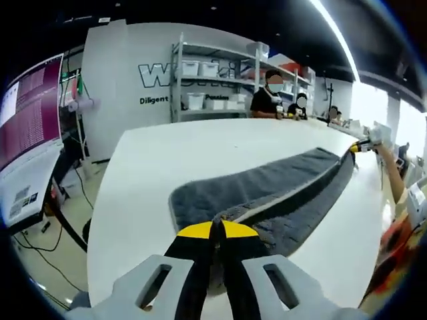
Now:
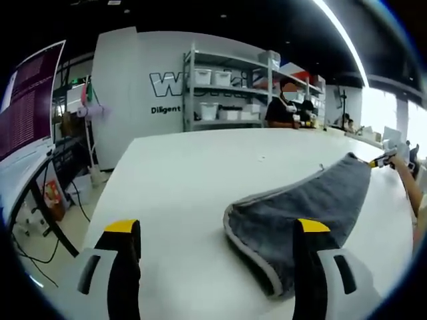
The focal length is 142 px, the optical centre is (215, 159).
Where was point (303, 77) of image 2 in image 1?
[292, 68]
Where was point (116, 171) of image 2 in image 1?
[112, 160]
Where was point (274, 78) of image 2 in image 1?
[262, 69]
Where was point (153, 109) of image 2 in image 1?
[141, 99]
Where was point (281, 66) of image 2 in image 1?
[269, 57]
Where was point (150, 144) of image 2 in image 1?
[140, 135]
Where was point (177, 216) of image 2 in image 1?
[161, 190]
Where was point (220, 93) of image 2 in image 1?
[207, 83]
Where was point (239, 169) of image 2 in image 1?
[212, 155]
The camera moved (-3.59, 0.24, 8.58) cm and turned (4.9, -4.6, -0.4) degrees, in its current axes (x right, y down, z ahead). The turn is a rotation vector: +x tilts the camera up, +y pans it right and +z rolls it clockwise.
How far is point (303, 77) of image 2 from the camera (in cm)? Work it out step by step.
Match in image 1: (292, 68)
Lens distortion: too large to triangulate
Estimated depth ≈ 359.3 cm
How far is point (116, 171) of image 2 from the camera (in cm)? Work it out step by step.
Match in image 1: (112, 160)
Lens distortion: too large to triangulate
Estimated depth ≈ 35.2 cm
